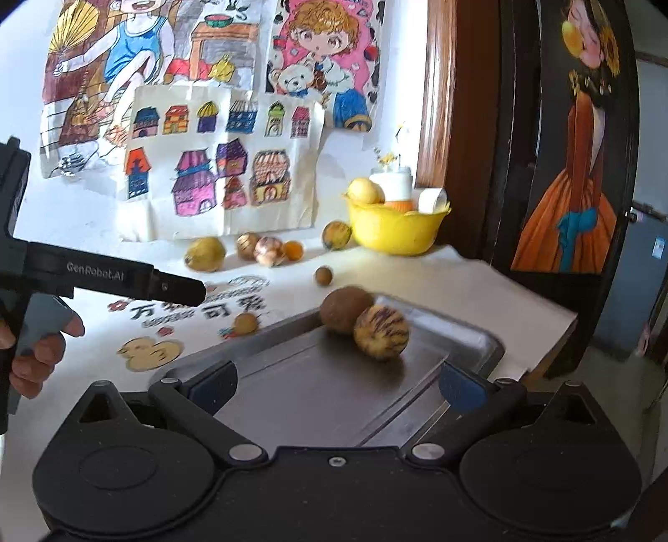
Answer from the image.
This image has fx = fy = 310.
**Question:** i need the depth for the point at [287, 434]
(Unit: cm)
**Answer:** ~20.5 cm

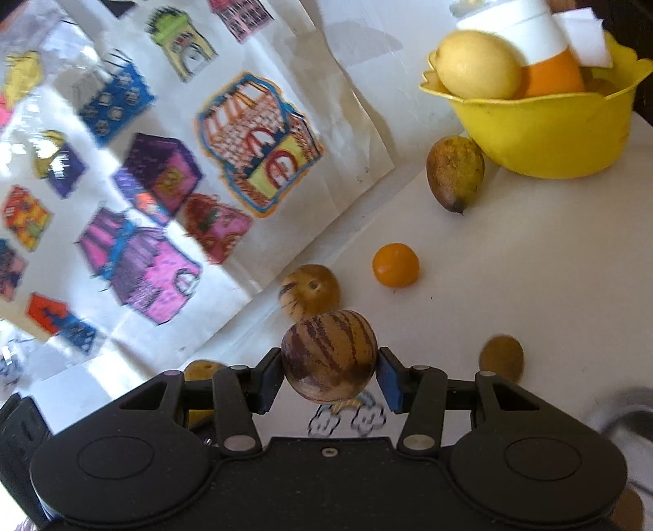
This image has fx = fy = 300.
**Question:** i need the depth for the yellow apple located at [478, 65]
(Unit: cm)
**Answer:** ~13.3 cm

